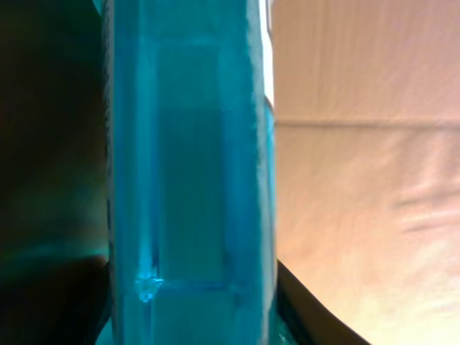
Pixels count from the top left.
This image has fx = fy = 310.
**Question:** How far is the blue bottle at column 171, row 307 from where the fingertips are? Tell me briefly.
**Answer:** The distance from the fingertips to the blue bottle at column 171, row 307 is 0.034m.

